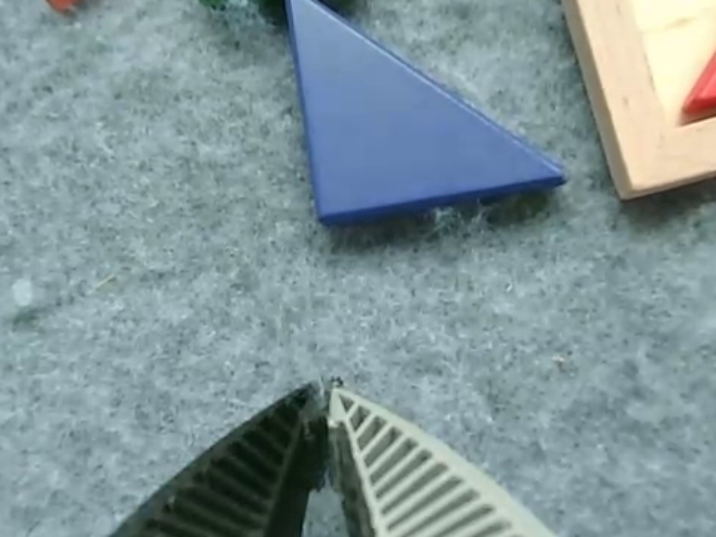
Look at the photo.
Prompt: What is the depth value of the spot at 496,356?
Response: 13.1 cm from the camera.

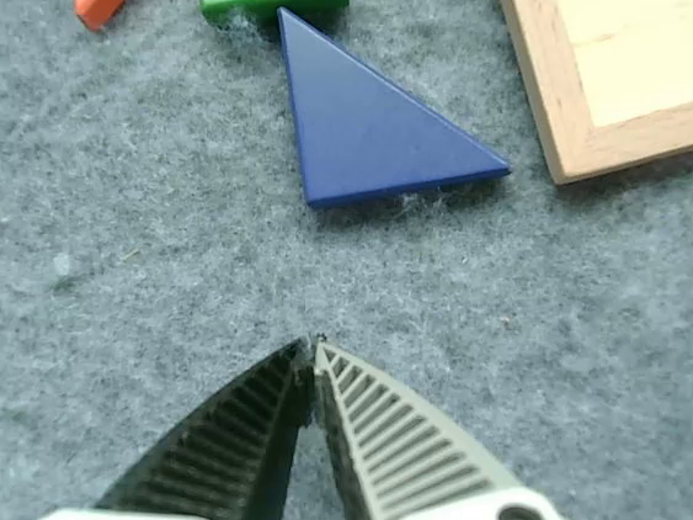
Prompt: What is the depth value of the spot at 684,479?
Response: 12.4 cm from the camera.

